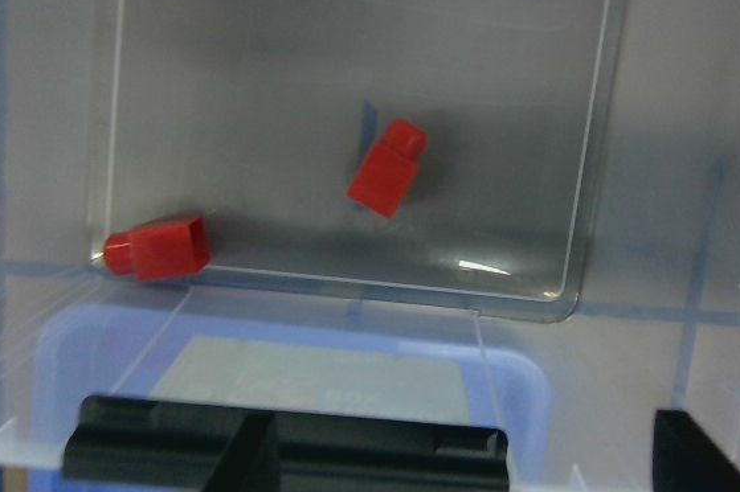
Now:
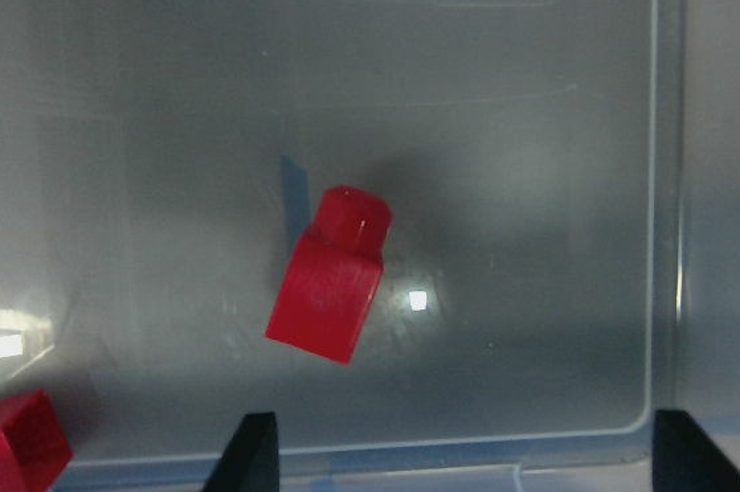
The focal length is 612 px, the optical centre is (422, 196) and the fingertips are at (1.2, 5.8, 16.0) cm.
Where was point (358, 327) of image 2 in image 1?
[400, 196]
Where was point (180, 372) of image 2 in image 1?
[283, 219]
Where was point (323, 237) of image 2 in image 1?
[387, 144]
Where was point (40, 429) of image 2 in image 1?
[197, 239]
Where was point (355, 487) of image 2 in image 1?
[376, 307]
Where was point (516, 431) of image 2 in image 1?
[481, 289]
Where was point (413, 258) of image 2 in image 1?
[434, 173]
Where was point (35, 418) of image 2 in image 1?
[197, 229]
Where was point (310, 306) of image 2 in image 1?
[375, 180]
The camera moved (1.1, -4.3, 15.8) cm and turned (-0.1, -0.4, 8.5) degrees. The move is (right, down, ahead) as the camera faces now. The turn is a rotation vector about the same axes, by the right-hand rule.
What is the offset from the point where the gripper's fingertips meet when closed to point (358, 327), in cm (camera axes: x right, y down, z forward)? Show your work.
Match in image 1: (400, 196)
Lens distortion: small
With the camera's turn undone = (400, 196) rotated by (0.1, 0.4, -8.5) degrees = (404, 198)
Shift in y = 198 − 327 = -129 px
Pixels from centre = 198 − 196 = 2 px
Depth = (focal length × move down − pixels from centre × move ahead) ÷ shift = (612 × (-4.3) − 2 × 15.8) ÷ (-129) = (-2631.6 − 31.6) ÷ (-129) = -2663.2 ÷ (-129) = 20.6 cm
Right of the camera = (x − centre x) × depth ÷ focal length = (358 − 422) × 20.6 ÷ 612 = -2.2 cm
Down from the camera = (y − centre y) × depth ÷ focal length = (327 − 196) × 20.6 ÷ 612 = 4.4 cm
Offset = (right, down, depth) − fingertips = (-2.2, 4.4, 20.6) − (1.2, 5.8, 16.0) = (-3.4, -1.4, 4.6) cm
Between the fingers? no
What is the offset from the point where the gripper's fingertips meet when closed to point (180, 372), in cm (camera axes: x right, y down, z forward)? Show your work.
Match in image 1: (283, 219)
Lens distortion: small
With the camera's turn undone = (283, 219) rotated by (0.1, 0.4, -8.5) degrees = (292, 238)
Shift in y = 238 − 372 = -134 px
Pixels from centre = 238 − 196 = 42 px
Depth = (focal length × move down − pixels from centre × move ahead) ÷ shift = (612 × (-4.3) − 42 × 15.8) ÷ (-134) = (-2631.6 − 663.6) ÷ (-134) = -3295.2 ÷ (-134) = 24.6 cm
Right of the camera = (x − centre x) × depth ÷ focal length = (180 − 422) × 24.6 ÷ 612 = -9.7 cm
Down from the camera = (y − centre y) × depth ÷ focal length = (372 − 196) × 24.6 ÷ 612 = 7.1 cm
Offset = (right, down, depth) − fingertips = (-9.7, 7.1, 24.6) − (1.2, 5.8, 16.0) = (-10.9, 1.3, 8.6) cm
Between the fingers? no
